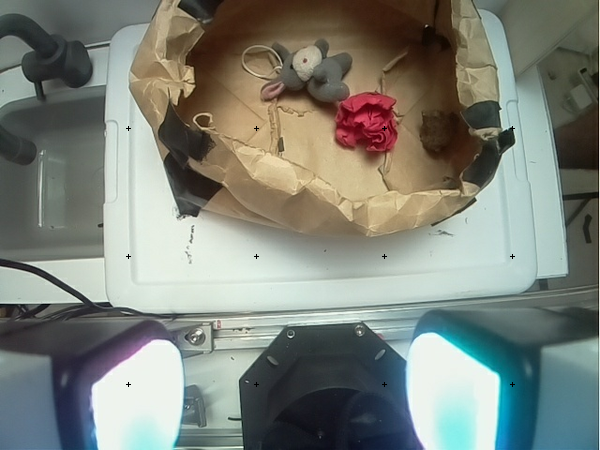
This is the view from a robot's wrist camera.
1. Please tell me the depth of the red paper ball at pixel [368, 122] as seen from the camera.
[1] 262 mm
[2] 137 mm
[1]
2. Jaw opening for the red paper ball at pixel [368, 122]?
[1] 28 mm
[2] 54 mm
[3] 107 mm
[2]
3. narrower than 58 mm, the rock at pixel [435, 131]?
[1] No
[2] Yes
[2]
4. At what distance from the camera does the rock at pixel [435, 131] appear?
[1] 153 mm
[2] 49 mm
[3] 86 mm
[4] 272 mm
[4]
